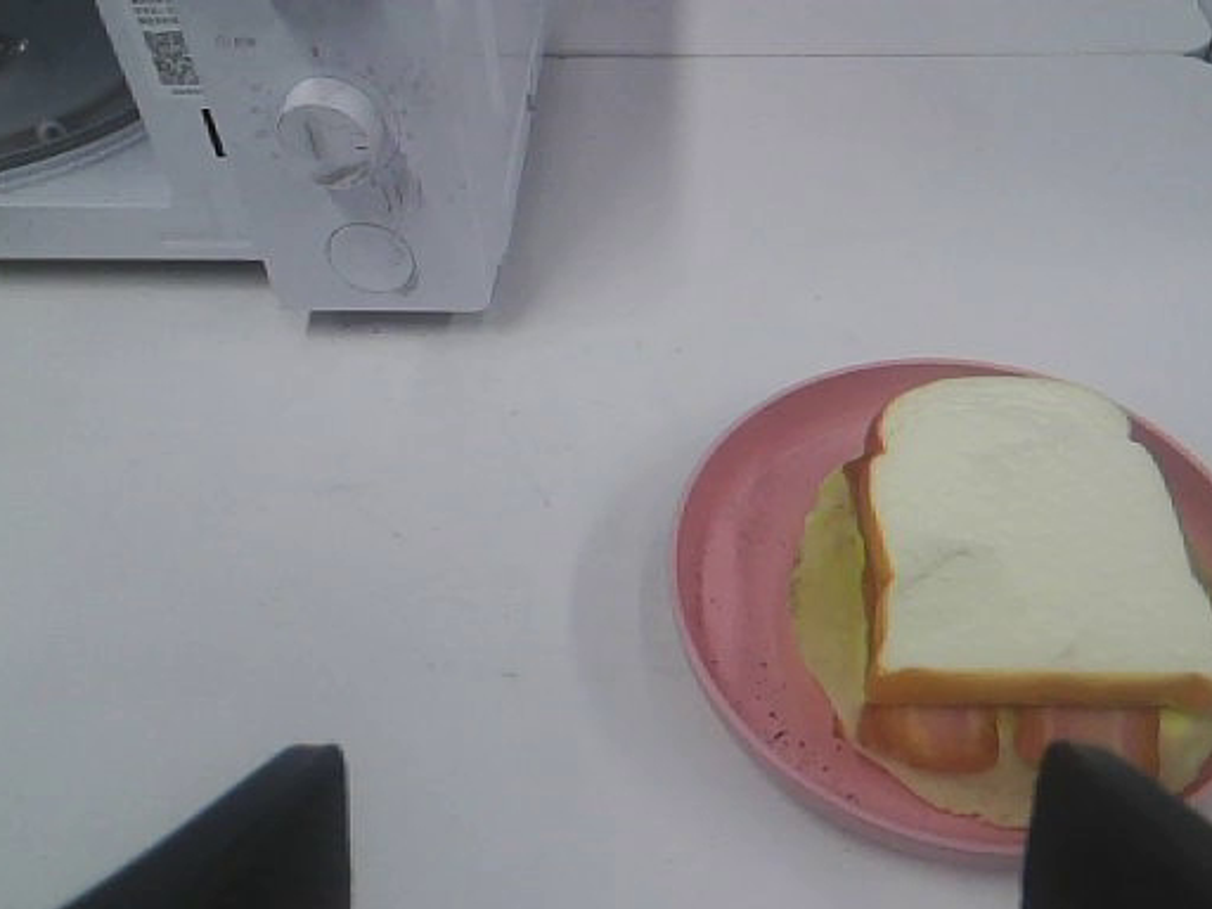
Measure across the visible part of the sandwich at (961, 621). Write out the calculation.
Real size ≈ 12.8 cm
Edge pixels: (820, 679), (1182, 533)
Apparent size = √((1182 - 820)² + (679 - 533)²) = 390 px
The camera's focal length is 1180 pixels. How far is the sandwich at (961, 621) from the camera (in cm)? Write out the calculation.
Depth = focal length · real size / apparent size = 1180 · 12.8 / 390 = 38.7 cm
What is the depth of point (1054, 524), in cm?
39.4
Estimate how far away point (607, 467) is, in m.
0.486
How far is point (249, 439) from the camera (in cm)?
49.8
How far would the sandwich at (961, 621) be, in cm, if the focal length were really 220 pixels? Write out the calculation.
Depth = focal length · real size / apparent size = 220 · 12.8 / 390 = 7.2 cm
